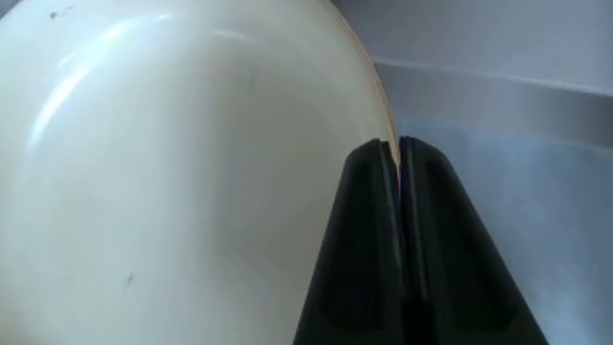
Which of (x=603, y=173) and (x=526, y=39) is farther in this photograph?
(x=603, y=173)

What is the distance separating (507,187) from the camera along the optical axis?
2.935 feet

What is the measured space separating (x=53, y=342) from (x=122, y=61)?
83mm

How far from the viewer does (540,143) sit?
0.878 meters

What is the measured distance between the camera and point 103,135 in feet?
0.580

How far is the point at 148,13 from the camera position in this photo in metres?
0.168

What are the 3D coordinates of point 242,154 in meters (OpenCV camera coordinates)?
(-0.018, -0.005, 0.166)

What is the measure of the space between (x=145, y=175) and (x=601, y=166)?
2.741ft

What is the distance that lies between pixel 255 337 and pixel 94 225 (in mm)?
59

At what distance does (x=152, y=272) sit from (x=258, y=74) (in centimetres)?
6.6

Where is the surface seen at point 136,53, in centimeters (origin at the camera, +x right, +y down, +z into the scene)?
(-5.0, -3.5, 17.3)

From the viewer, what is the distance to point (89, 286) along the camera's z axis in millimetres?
173

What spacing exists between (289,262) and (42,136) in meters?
0.084

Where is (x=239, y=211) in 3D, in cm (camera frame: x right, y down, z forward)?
(-1.9, 1.1, 16.7)

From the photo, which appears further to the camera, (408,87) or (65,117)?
(408,87)

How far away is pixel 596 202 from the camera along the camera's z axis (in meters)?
0.845

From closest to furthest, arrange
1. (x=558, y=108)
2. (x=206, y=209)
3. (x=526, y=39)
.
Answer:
(x=206, y=209) < (x=526, y=39) < (x=558, y=108)

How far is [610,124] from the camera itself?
2.378 ft

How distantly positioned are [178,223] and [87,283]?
31mm

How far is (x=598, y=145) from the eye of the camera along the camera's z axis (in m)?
0.736

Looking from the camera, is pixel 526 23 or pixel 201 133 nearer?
pixel 201 133

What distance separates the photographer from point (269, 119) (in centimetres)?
16.2

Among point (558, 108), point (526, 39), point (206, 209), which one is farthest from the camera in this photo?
point (558, 108)
